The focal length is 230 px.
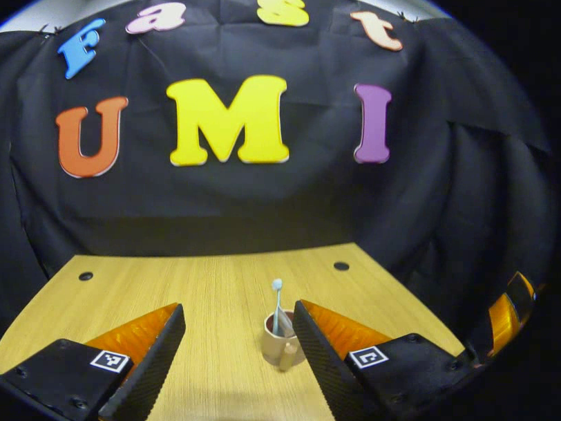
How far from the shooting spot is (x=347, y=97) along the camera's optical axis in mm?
485

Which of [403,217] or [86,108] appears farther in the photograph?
[403,217]

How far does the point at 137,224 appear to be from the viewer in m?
0.457

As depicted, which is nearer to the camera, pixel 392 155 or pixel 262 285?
pixel 262 285

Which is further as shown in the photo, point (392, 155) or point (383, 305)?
point (392, 155)

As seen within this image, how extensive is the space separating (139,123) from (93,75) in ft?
0.805

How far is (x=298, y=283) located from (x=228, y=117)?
446 mm

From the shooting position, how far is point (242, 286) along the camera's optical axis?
451mm

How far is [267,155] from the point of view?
488 mm

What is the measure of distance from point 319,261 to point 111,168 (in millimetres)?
589

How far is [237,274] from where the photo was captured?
494mm

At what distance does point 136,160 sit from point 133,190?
82 mm

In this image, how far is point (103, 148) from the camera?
37.8 centimetres

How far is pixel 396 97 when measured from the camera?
515 mm

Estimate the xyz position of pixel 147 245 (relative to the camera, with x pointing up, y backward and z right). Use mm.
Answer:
(-100, -480, -334)

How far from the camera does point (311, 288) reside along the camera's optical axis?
18.06 inches

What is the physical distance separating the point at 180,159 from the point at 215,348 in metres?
0.434

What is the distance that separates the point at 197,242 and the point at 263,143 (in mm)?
318

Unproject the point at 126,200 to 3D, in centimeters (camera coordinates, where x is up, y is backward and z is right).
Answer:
(3.1, -42.9, -36.1)

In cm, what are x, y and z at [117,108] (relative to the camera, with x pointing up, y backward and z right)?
(28.3, -36.2, -36.7)

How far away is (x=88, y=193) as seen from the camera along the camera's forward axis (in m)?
0.395
